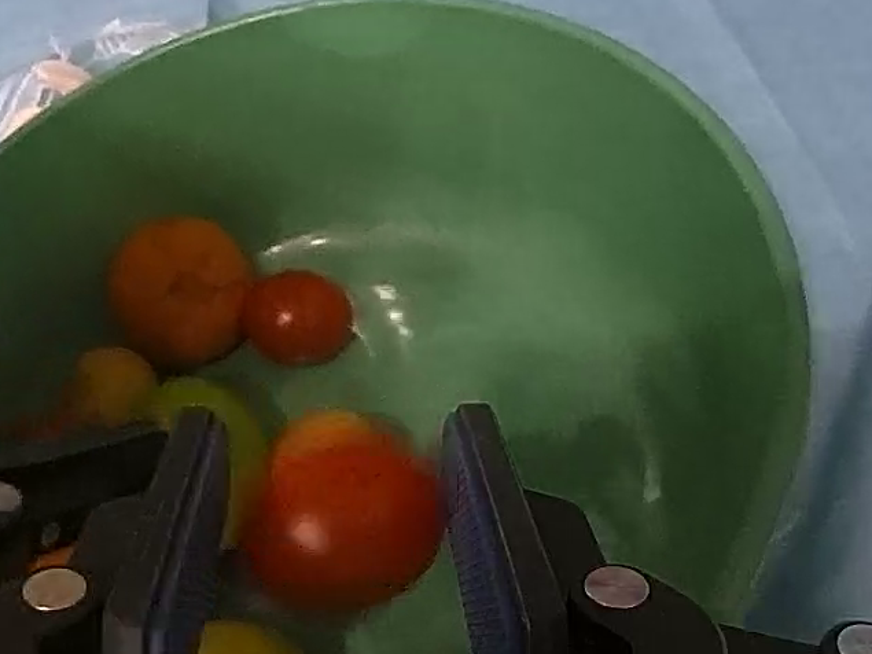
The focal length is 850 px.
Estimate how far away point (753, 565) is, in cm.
9.7
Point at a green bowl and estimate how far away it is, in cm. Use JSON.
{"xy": [549, 239], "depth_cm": 21.9}
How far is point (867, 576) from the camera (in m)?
0.154
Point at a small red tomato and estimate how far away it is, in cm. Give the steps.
Pixel: (297, 320)
Endpoints: (241, 317), (352, 317)
Apparent size = 352 - 241 = 111 px
Actual size ≈ 3.0 cm
Depth = focal length * actual size / apparent size = 850 * 3.0 / 111 = 23.0 cm
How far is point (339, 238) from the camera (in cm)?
24.8
